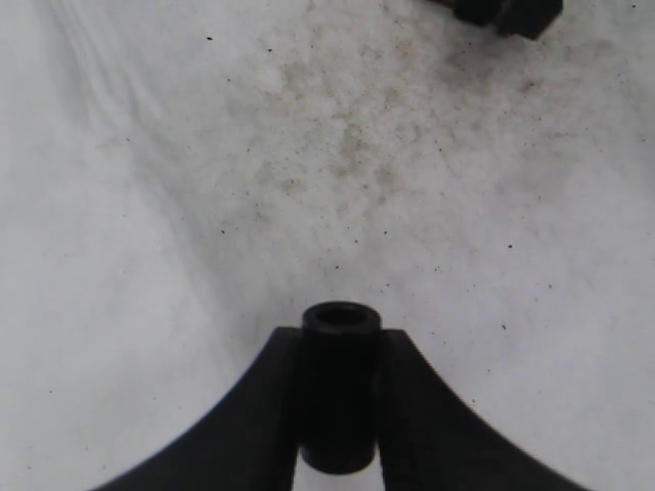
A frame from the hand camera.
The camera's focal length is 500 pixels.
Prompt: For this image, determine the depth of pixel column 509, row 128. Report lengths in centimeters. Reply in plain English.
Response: The depth of pixel column 509, row 128 is 31.2 cm.

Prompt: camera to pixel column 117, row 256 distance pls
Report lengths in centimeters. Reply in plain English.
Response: The distance between the lens and pixel column 117, row 256 is 25.7 cm.

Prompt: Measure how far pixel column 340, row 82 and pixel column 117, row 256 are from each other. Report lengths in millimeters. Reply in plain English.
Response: The vector from pixel column 340, row 82 to pixel column 117, row 256 has a length of 158 mm.

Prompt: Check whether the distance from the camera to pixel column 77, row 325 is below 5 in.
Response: no

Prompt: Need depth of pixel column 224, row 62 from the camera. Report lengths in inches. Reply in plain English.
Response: Along the camera's viewing axis, pixel column 224, row 62 is 11.5 in out.

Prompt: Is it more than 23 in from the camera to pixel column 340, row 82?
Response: no

